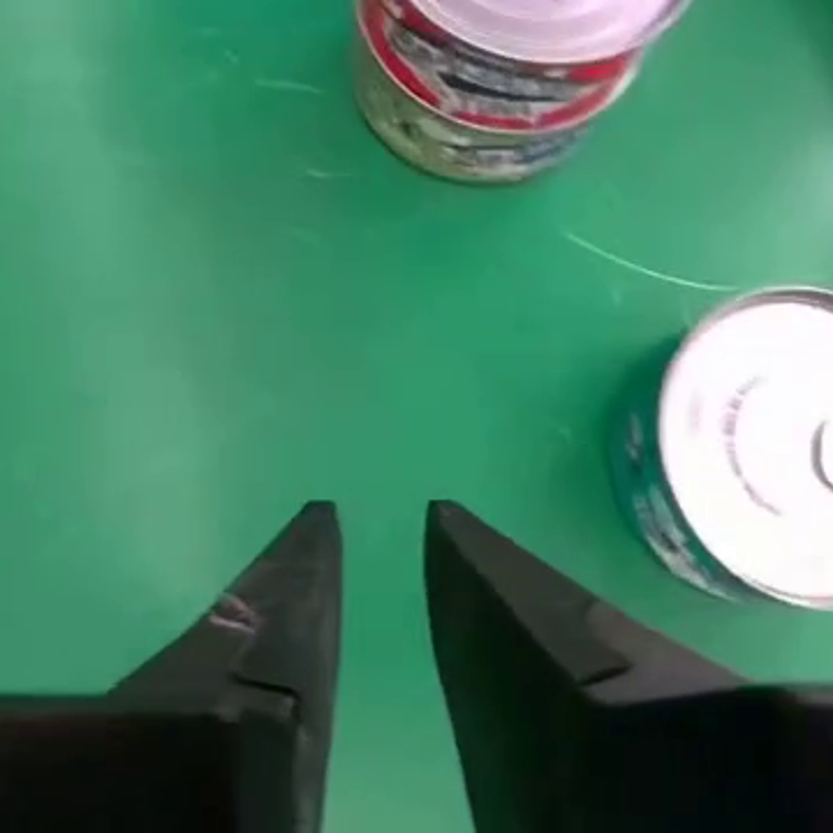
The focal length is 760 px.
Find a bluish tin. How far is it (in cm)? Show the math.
Location: (792, 452)
Endpoints: (775, 600), (816, 290)
Apparent size = √((816 - 775)² + (600 - 290)²) = 313 px
Physical size ≈ 8.5 cm
Distance = focal length × physical size / apparent size = 760 × 8.5 / 313 = 20.6 cm
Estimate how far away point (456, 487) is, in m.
0.218
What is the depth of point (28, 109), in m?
0.232
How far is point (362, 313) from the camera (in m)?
0.226
